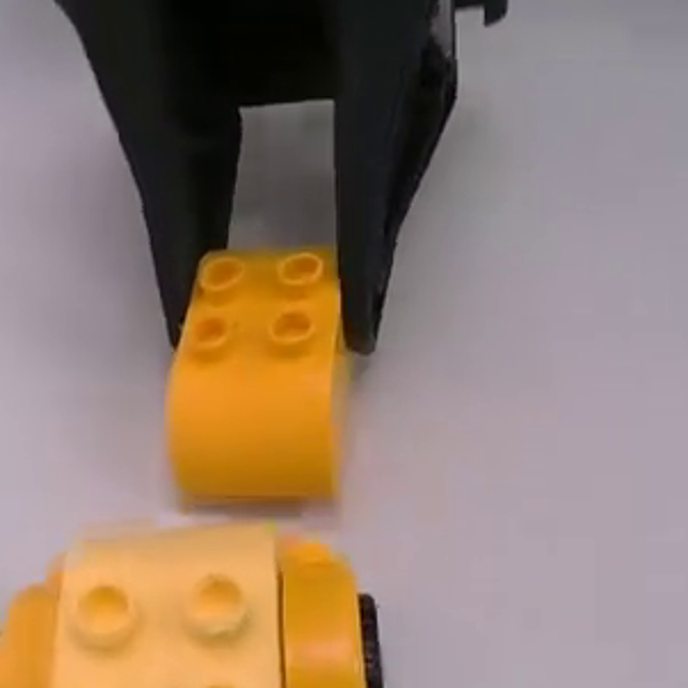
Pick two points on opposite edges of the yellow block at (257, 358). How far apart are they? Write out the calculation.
True size ≈ 5.3 cm
Opposite edges: (257, 252), (257, 497)
Size in the image = 497 − 252 = 245 px
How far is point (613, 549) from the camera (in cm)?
17.3
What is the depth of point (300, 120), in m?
0.266
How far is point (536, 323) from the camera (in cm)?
21.0
